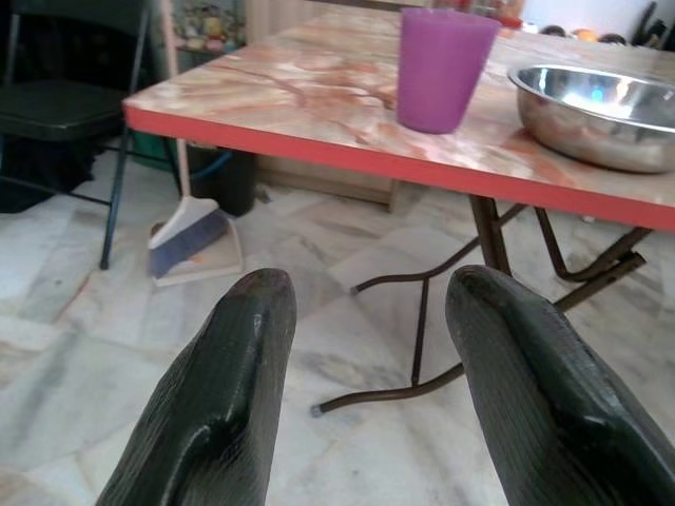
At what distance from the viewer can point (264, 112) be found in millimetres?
353

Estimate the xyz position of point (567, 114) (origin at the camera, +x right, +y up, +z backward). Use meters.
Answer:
(0.167, 0.102, -0.314)

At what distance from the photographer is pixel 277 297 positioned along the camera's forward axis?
82 mm

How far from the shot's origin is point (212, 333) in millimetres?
68

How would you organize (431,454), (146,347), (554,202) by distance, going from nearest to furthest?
1. (554,202)
2. (431,454)
3. (146,347)

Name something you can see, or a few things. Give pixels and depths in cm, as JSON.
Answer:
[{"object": "purple cup", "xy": [442, 65], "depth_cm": 31.6}]

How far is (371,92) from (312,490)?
0.750 meters

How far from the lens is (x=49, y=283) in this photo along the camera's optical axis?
1.214 metres

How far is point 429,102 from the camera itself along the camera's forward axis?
33.6 cm

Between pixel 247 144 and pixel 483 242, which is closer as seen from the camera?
pixel 247 144

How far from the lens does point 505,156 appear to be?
325 mm

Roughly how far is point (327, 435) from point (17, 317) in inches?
33.60

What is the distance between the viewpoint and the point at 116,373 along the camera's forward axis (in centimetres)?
99.2

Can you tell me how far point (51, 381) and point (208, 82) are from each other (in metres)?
0.889

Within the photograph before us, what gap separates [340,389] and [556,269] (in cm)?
56.2

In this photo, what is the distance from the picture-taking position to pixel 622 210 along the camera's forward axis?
0.293 m

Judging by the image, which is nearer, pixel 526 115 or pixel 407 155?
pixel 407 155

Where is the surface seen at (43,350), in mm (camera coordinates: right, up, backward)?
(-713, -234, -1026)
